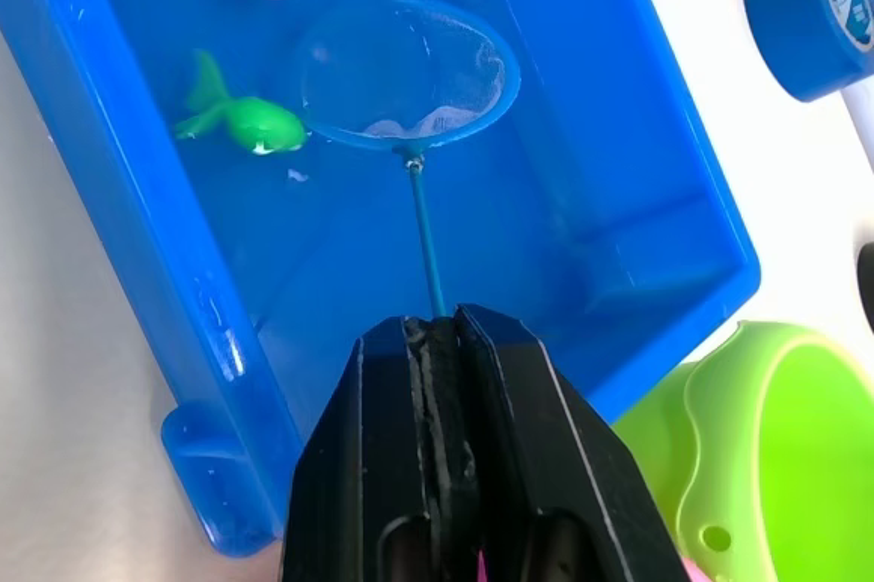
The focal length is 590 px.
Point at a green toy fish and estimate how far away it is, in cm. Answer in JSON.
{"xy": [259, 124], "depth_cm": 16.1}
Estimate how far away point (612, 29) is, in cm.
21.3
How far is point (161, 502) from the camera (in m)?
0.148
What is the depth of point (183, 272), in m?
0.102
